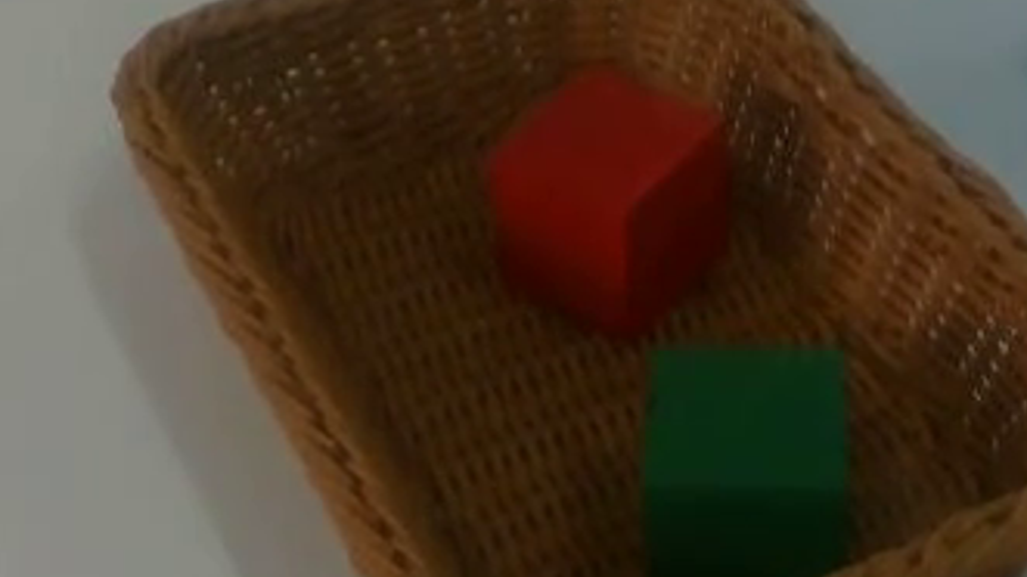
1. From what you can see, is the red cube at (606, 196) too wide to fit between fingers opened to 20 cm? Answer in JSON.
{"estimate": false}
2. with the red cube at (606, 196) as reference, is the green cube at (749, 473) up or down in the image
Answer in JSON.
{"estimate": "down"}
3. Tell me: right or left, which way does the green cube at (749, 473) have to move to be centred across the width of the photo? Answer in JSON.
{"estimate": "left"}
